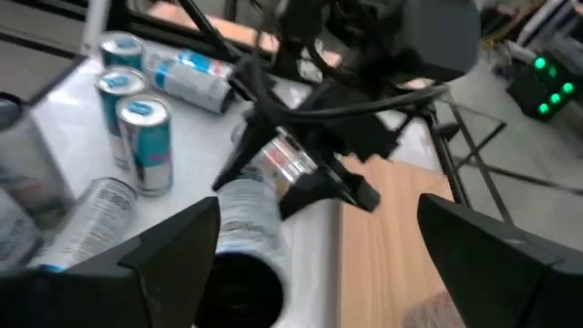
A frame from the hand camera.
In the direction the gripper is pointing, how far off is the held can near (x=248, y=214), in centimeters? That'd be 7.0 cm.
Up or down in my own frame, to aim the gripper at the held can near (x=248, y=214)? For pointing at the held can near (x=248, y=214), the required vertical shift in the end effector's frame is down.
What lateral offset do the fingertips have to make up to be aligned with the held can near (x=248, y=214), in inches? 1.5 in to the left to line up with the held can near (x=248, y=214).
